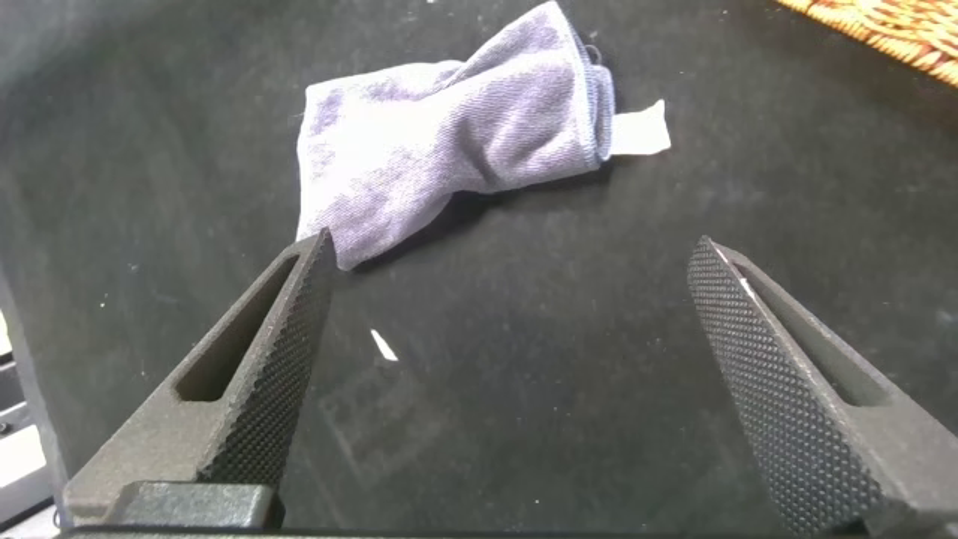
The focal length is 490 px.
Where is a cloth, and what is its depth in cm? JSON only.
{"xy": [448, 128], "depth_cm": 23.1}
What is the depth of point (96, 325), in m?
0.30
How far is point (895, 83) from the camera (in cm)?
22.2
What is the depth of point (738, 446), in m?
0.19
